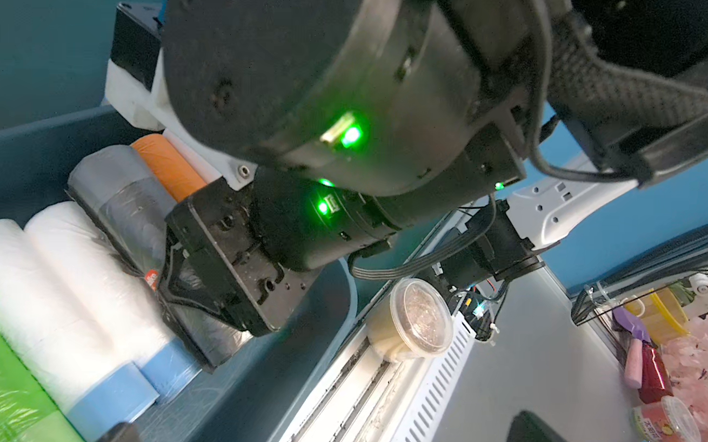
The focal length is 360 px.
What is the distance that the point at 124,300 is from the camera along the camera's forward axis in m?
0.22

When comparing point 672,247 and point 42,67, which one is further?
point 672,247

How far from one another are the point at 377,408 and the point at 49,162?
34.4 centimetres

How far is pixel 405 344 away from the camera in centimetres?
37.5

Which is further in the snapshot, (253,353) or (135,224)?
(253,353)

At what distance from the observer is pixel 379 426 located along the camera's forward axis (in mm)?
358

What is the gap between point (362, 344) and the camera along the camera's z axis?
39.6 cm

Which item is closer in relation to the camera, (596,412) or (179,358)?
(179,358)

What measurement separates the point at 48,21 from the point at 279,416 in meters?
0.40

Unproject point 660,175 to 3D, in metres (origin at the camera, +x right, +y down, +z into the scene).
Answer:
(0.077, -0.011, 0.101)

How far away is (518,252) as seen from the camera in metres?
0.47

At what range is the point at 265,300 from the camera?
0.514ft

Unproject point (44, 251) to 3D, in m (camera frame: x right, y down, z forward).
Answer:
(-0.196, 0.018, 0.210)

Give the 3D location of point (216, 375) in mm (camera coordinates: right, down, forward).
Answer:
(-110, 115, 280)

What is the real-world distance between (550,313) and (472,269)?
289 mm

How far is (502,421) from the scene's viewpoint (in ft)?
1.56

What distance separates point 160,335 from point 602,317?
3.011ft

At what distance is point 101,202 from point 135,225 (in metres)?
0.03

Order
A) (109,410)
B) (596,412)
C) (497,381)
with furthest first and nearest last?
(596,412) → (497,381) → (109,410)

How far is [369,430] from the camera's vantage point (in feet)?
1.15

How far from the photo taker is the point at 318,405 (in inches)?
13.20

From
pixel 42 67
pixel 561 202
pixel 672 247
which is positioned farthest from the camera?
pixel 672 247

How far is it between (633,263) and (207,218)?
2.877ft
